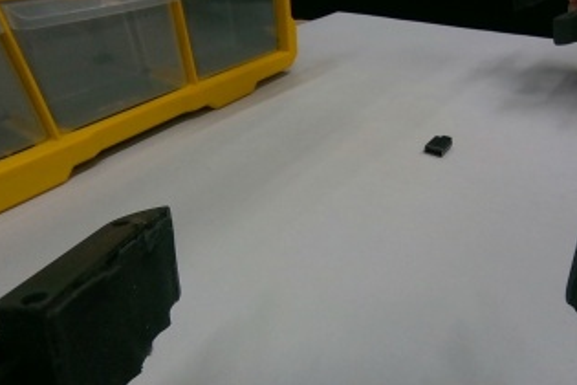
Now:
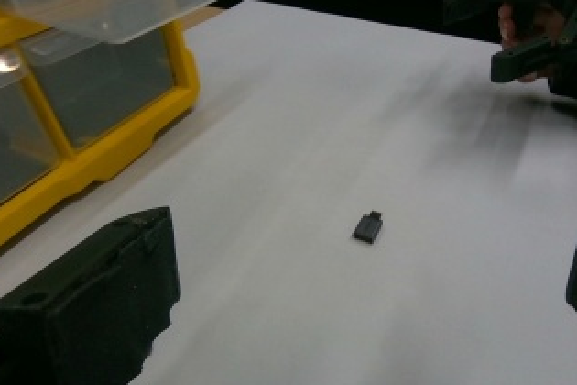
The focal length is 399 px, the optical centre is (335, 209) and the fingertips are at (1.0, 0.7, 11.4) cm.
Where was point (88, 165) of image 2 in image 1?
[206, 90]
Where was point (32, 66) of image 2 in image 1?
out of view
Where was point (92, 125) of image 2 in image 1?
[213, 61]
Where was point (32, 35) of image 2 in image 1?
out of view
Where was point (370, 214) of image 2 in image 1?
[441, 136]
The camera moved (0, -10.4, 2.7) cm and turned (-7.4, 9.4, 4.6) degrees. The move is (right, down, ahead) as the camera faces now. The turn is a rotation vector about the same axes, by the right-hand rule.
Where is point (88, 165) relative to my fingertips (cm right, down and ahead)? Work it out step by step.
In image 1: (206, 90)
Lens distortion: small
Corrected for the turn = (206, 90) rotated by (7.4, -9.4, -4.6) degrees = (107, 35)
Parallax in y = 35 − 165 = -130 px
Pixels from centre = 35 − 209 = -174 px
Depth = (focal length × move down − pixels from centre × move ahead) ÷ parallax = (399 × (-10.4) − (-174) × 2.7) ÷ (-130) = (-4149.6 − (-469.8)) ÷ (-130) = -3679.8 ÷ (-130) = 28.3 cm
Right of the camera ≈ -17.7 cm
Down from the camera ≈ -3.1 cm
Offset = (right, down, depth) − fingertips = (-17.7, -3.1, 28.3) − (1.0, 0.7, 11.4) = (-18.7, -3.8, 16.9) cm
Between the fingers? no
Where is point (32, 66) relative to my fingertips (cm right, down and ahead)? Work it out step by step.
In image 1: out of view, so can't triangulate
Depth ≈ 23.6 cm
Right of the camera ≈ -18.2 cm
Down from the camera ≈ -8.5 cm
Offset = (right, down, depth) − fingertips = (-18.2, -8.5, 23.6) − (1.0, 0.7, 11.4) = (-19.2, -9.2, 12.2) cm
Between the fingers? no
